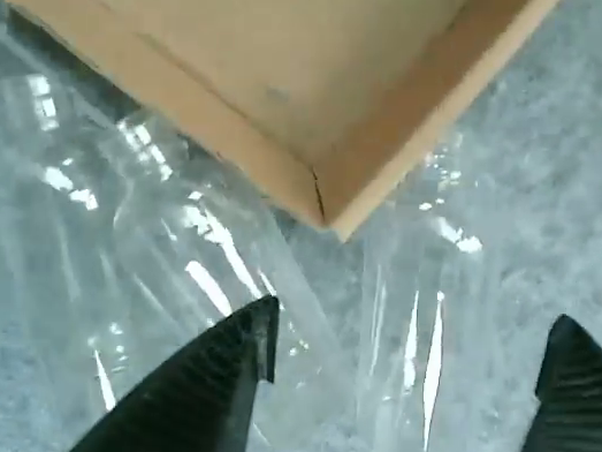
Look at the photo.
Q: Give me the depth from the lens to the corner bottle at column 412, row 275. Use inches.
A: Roughly 7.2 inches.
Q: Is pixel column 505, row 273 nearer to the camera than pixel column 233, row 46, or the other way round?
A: Pixel column 233, row 46.
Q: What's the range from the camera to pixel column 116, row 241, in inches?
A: That's 7.1 inches.
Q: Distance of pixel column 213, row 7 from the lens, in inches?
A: 6.0 inches.
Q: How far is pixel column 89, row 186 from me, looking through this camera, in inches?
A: It's 6.8 inches away.
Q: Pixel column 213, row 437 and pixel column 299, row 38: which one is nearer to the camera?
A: Looks like pixel column 213, row 437.
